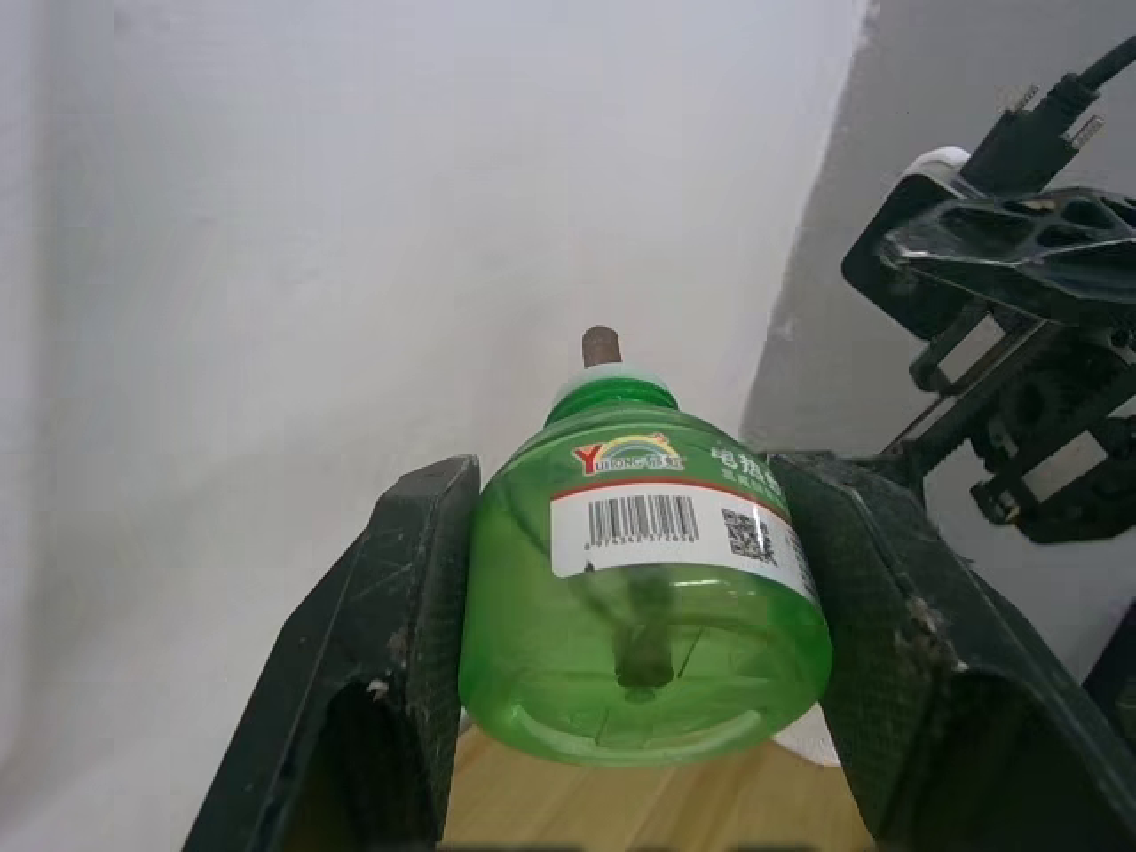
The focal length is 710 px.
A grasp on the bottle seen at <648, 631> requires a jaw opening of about 44mm.
